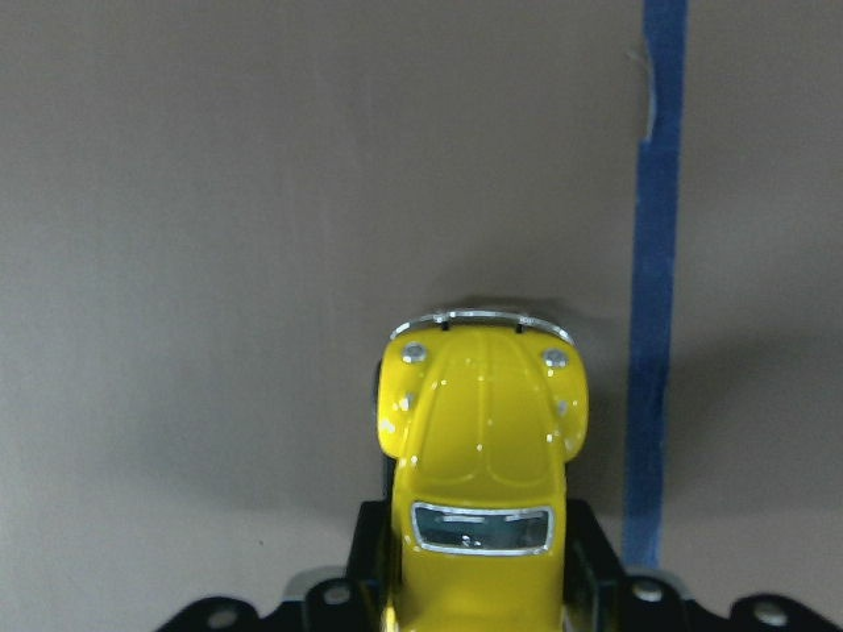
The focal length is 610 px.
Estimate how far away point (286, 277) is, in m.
0.153
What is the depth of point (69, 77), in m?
0.145
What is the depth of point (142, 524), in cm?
16.6
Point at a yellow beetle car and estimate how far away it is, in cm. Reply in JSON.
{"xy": [484, 391], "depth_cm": 13.2}
